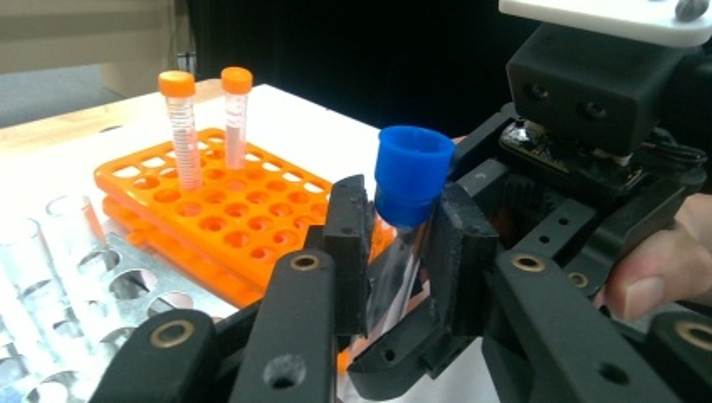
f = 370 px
I'd like to know the width of the blue cap seen at (418, 168). I need it in centimetres. Return JSON.
=> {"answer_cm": 1.6}
Please, the length of the blue cap seen at (418, 168) (centimetres)? Return JSON.
=> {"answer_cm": 2.5}
Who's farther from the camera here, the blue cap seen at (418, 168) or the orange plastic rack? Return JSON.
=> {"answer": "orange plastic rack"}
Give an estimate of the distance between the blue cap seen at (418, 168) and the orange cap seen at (177, 81). I need it in centimetres. Return JSON.
=> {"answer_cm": 20.5}
